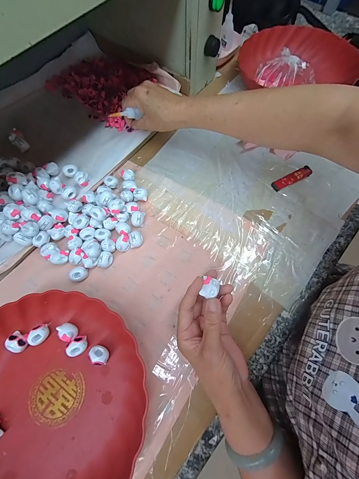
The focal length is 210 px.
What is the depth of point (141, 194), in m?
0.361
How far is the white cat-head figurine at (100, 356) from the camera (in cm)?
27.7
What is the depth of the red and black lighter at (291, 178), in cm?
37.8
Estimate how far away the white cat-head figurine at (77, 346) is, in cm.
28.2
